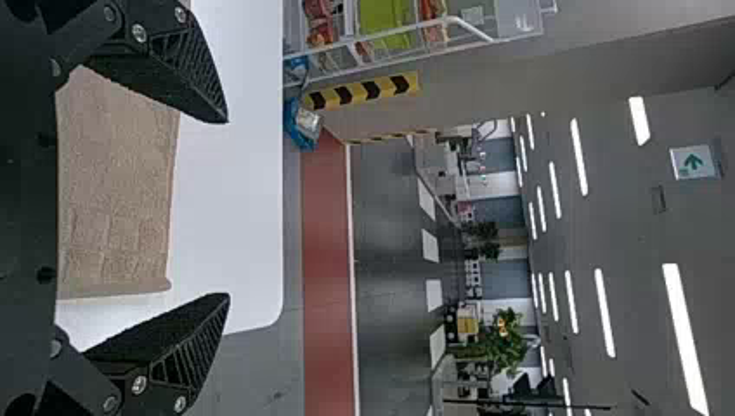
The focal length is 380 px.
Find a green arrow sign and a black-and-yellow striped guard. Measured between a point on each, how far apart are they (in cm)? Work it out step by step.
Green arrow sign: pixel (692, 162), depth ≈ 258.8 cm
Black-and-yellow striped guard: pixel (364, 89), depth ≈ 240.9 cm
Offset across the image ≈ 231.3 cm
Depth offset = 258.8 − 240.9 = 17.9 cm
Distance = √(offset across the image² + depth offset²) = √(231.3² + 17.9²) = 232.0 cm
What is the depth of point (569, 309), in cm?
795.1
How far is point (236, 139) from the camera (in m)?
0.493
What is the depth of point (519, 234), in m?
13.132
